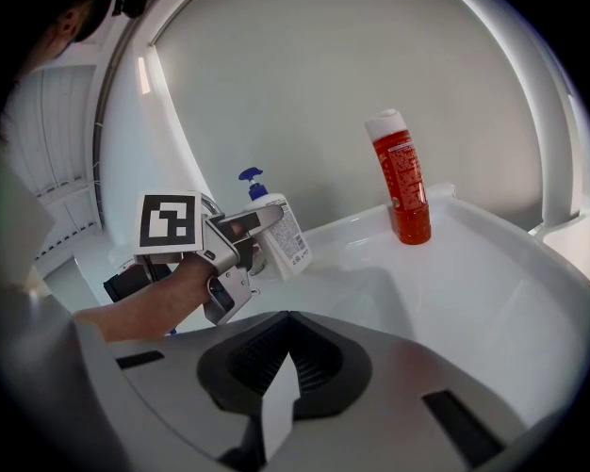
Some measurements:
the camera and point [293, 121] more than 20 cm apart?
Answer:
Yes.
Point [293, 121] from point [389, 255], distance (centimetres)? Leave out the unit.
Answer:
44.9
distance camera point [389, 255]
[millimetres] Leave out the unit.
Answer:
221
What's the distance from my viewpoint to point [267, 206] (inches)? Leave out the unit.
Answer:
7.8
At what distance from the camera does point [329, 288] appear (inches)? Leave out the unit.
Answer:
9.9
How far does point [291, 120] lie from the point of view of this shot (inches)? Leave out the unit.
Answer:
14.6
